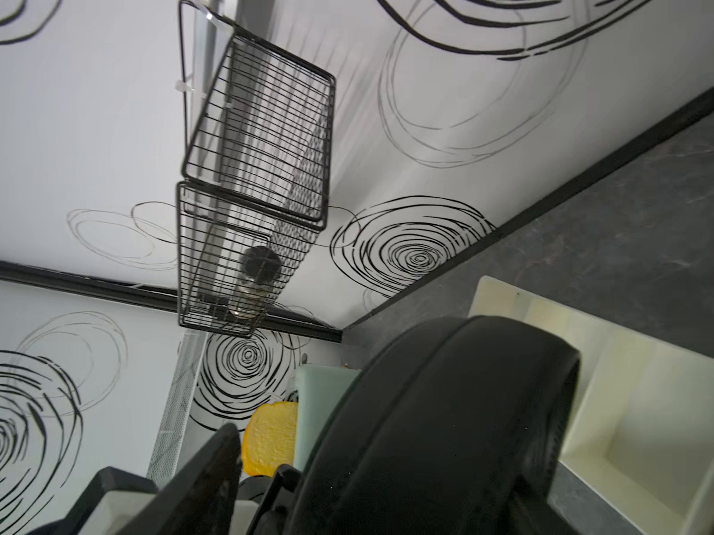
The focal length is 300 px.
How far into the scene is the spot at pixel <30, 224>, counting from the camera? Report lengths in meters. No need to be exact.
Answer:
0.53 meters
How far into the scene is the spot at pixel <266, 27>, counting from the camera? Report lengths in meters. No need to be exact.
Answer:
0.31 meters
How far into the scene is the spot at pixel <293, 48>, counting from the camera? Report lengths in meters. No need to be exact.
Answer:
0.32 meters
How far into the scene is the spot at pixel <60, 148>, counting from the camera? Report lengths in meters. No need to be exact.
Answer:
0.41 meters
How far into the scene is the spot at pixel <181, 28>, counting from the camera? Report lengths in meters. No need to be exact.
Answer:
0.29 meters
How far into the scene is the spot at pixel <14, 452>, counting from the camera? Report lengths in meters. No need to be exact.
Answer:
0.56 meters
